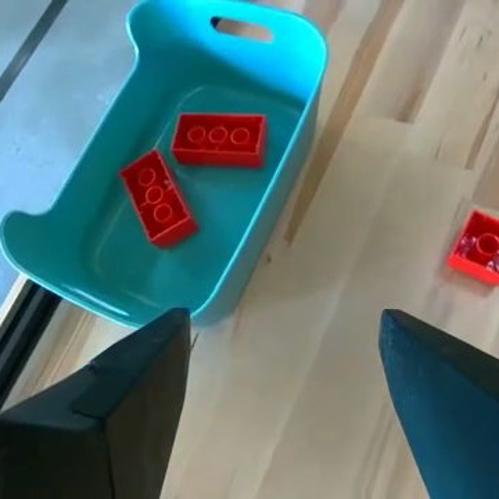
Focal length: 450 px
To retreat from the small red block at (158, 201), should a gripper at the image's centre head left or right in the picture?
1. left
2. right

2. right

Would the horizontal pixel coordinate of the centre be larger than that of the small red block at (158, 201)?
1. no
2. yes

2. yes

